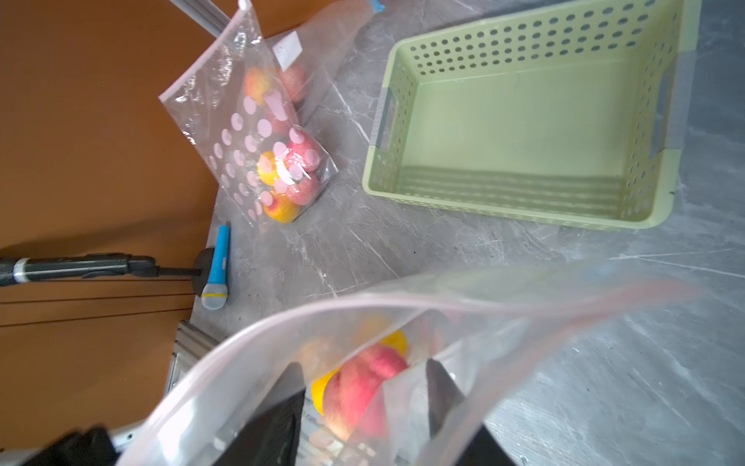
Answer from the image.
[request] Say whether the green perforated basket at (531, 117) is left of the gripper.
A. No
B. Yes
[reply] A.
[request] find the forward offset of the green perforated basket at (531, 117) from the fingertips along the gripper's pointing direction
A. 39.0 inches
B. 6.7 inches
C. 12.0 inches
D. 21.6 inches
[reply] C.
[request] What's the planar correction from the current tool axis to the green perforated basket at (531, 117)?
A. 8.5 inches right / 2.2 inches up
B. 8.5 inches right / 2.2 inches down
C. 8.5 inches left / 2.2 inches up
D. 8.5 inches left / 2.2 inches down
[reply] A.
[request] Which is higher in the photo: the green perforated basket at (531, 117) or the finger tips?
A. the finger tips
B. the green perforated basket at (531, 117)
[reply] B.
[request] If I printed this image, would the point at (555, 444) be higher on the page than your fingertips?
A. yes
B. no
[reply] B.
